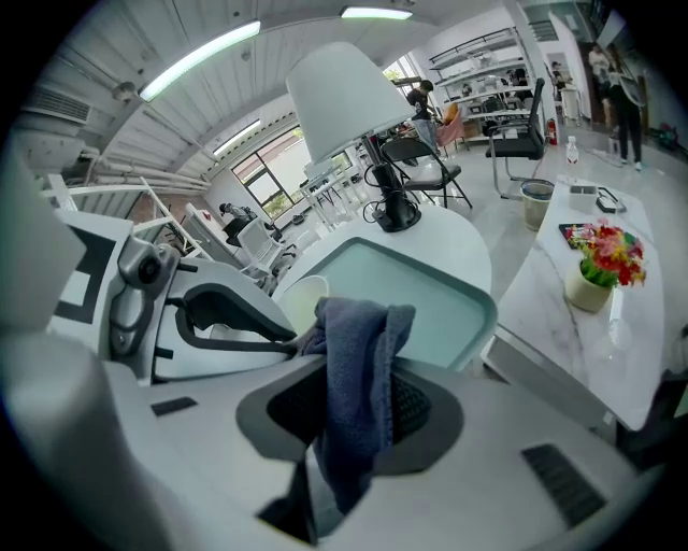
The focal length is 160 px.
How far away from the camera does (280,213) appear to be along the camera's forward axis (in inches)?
162.70

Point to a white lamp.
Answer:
[346, 103]

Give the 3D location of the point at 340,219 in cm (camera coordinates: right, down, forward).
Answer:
(-17.3, -98.8, 289.4)

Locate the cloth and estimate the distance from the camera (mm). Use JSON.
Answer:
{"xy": [357, 365], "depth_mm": 79}

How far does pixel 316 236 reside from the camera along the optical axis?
2792 mm

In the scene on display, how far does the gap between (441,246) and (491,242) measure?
1.079 meters

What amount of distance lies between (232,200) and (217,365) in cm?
501.9

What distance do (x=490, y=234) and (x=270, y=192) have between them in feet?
15.447

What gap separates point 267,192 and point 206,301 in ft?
15.845

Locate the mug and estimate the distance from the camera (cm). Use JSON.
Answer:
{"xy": [305, 301], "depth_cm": 15.9}

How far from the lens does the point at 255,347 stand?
10.1 centimetres

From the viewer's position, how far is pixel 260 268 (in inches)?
62.01

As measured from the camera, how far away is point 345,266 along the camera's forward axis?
0.339 m

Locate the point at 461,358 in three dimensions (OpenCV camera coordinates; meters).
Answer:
(0.106, 0.081, 0.125)

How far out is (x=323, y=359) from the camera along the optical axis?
0.088 meters

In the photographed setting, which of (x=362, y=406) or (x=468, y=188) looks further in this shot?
(x=468, y=188)

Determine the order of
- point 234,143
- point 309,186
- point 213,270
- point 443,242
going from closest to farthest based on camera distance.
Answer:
1. point 213,270
2. point 443,242
3. point 309,186
4. point 234,143

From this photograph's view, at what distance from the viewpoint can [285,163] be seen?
12.329ft

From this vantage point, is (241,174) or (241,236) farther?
(241,174)

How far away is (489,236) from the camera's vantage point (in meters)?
0.946
